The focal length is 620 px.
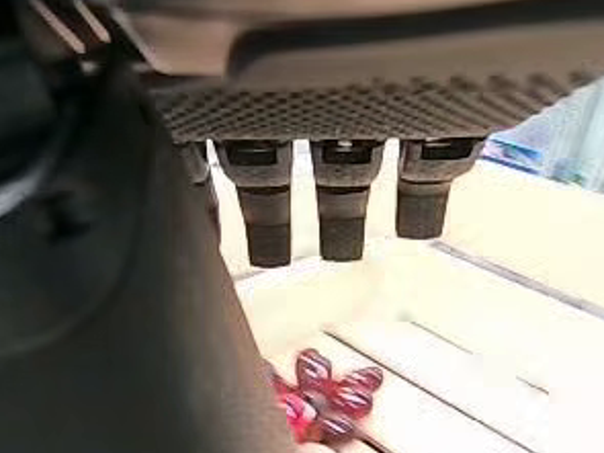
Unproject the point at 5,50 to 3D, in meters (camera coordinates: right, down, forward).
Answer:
(-0.024, -0.014, 0.051)

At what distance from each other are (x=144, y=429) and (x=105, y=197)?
0.024 m

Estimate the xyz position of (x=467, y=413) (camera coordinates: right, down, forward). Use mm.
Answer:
(103, 116, 371)

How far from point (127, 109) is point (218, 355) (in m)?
0.027

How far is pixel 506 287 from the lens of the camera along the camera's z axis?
0.357 meters

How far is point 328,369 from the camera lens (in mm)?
361

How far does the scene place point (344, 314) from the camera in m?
0.434

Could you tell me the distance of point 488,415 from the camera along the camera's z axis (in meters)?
0.363

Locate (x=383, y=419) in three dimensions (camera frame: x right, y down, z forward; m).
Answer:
(0.051, 0.118, 0.365)

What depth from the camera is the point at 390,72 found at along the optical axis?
63 millimetres

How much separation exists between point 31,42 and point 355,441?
0.327m

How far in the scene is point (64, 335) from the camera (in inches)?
2.13

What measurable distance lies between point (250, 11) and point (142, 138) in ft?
0.050

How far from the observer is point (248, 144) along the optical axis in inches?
4.93

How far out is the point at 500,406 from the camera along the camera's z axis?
0.357 meters

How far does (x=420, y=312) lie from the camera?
15.80 inches

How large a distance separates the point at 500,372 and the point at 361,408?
3.46 inches

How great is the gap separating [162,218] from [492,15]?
3.4cm
